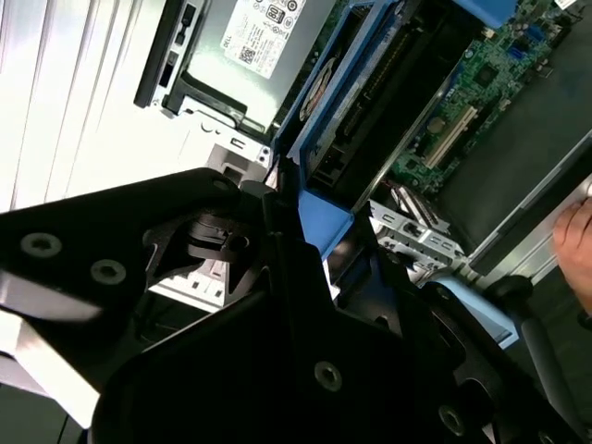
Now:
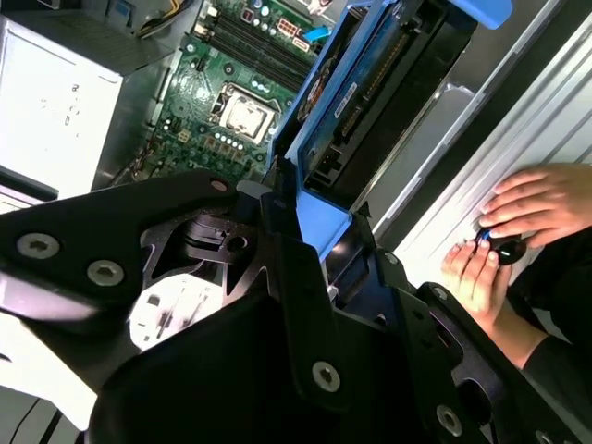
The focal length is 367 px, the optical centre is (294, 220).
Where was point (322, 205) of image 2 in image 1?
moved
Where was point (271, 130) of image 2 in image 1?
hidden
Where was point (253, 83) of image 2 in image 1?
hidden
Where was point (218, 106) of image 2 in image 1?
hidden
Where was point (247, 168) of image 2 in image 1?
hidden
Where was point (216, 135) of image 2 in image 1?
hidden
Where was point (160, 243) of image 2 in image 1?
on the gripper
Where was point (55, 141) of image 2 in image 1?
[262, 43]
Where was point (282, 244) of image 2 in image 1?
on the gripper
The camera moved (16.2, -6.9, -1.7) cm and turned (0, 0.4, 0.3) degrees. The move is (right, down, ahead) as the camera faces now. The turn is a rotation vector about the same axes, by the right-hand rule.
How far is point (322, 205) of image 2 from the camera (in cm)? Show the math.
Match in image 1: it moved, so can't triangulate
Depth by eye ≈ 13.7 cm
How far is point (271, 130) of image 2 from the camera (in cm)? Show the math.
Match in image 1: hidden, so can't triangulate
Depth by eye ≈ 42.7 cm
